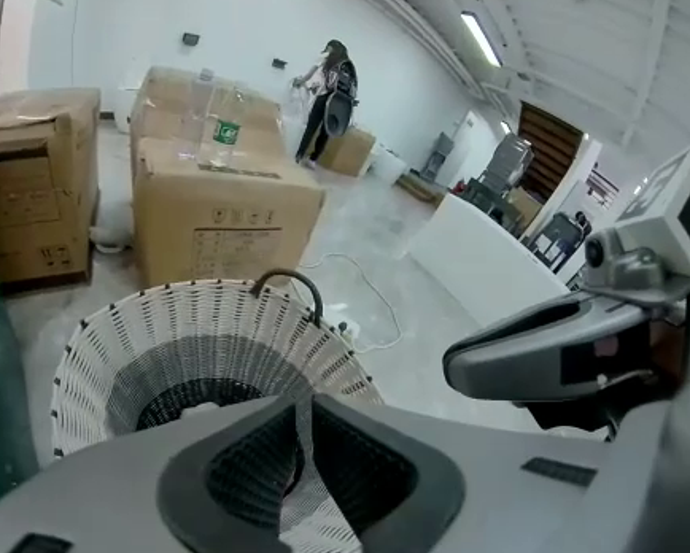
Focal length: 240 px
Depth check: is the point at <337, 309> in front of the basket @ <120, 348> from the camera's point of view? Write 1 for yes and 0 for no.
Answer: 0
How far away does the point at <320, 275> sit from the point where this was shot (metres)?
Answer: 1.201 metres
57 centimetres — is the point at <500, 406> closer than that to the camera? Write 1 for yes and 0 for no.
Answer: 0
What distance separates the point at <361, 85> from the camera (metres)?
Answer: 2.981 metres
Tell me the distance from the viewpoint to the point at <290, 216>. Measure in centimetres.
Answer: 72.7 centimetres
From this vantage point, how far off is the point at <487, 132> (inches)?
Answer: 187.3 inches
